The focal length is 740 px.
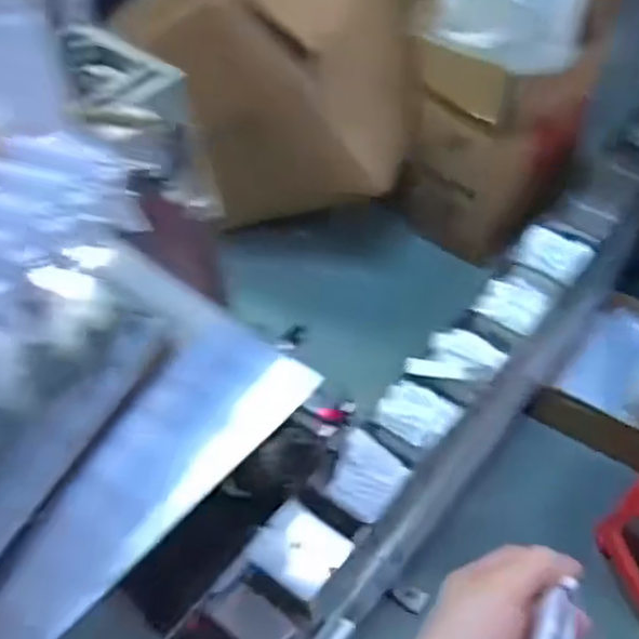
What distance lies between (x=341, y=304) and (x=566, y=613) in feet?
4.973

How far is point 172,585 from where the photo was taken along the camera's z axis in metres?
1.247

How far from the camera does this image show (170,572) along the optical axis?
48.96 inches

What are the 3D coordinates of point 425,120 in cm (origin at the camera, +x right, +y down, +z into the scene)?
(25.0, -46.0, 171.6)

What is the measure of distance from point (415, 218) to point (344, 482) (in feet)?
2.730

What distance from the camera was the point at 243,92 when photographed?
1.611 m

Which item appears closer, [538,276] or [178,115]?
[178,115]

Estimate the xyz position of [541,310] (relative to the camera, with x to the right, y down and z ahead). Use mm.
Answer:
(420, -16, 1362)

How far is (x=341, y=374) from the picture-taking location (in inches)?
74.51

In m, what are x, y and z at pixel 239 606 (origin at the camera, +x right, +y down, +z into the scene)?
(-0.121, 0.446, 1.157)

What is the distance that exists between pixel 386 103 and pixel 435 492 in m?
0.959

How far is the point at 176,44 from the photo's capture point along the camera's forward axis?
4.966 ft

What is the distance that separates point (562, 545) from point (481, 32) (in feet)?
3.630

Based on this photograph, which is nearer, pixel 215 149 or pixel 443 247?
pixel 215 149

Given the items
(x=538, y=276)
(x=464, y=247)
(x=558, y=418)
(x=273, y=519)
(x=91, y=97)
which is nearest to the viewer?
(x=91, y=97)

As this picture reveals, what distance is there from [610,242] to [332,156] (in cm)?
66.4

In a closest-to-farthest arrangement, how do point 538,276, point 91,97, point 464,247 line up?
point 91,97 < point 538,276 < point 464,247

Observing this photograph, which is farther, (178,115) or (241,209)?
(241,209)

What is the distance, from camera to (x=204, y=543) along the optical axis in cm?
125.1

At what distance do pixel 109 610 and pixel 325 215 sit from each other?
0.996m

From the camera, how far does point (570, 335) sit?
5.124 ft

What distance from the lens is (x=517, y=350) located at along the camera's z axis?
4.444 feet

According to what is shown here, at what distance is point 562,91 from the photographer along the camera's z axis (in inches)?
67.58
